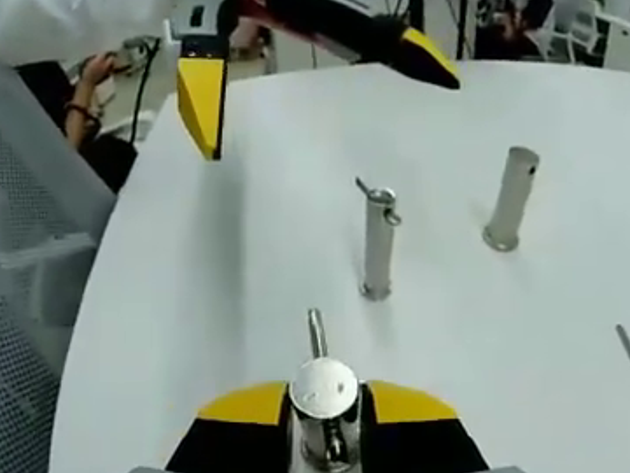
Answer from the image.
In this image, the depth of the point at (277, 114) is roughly 400 mm.
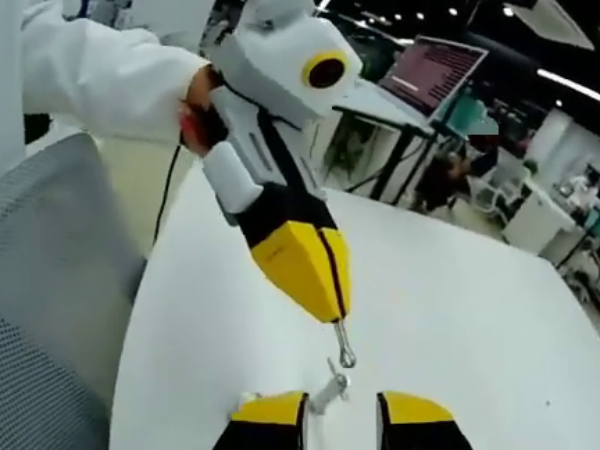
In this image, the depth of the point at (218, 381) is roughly 230 mm.
